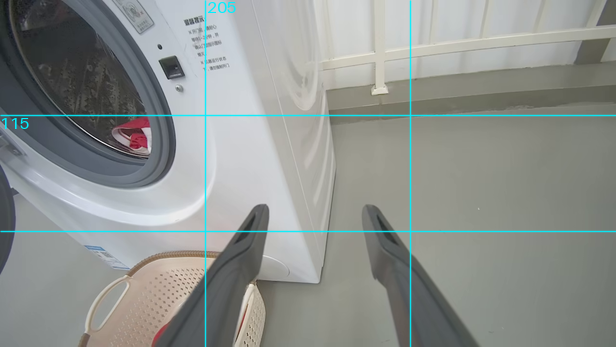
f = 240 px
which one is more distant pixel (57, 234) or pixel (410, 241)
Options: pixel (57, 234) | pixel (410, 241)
pixel (57, 234)
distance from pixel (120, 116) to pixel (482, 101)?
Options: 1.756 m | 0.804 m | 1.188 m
1.188 m
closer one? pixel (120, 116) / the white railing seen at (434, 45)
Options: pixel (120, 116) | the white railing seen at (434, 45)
pixel (120, 116)
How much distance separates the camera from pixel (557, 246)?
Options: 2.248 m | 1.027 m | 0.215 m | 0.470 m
0.470 m
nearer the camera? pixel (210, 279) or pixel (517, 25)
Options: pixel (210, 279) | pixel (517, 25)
pixel (210, 279)
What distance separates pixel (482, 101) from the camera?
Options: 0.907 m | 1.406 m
0.907 m
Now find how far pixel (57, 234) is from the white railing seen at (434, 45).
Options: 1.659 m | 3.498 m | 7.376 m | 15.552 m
1.659 m
